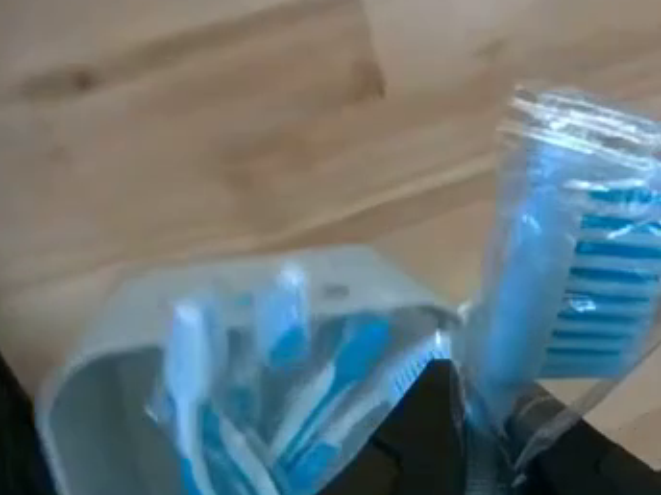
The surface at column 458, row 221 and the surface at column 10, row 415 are 20 cm apart.
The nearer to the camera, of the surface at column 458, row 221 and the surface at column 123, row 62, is the surface at column 123, row 62.
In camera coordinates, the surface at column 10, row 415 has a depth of 26 cm.
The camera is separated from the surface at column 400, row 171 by 27 cm.
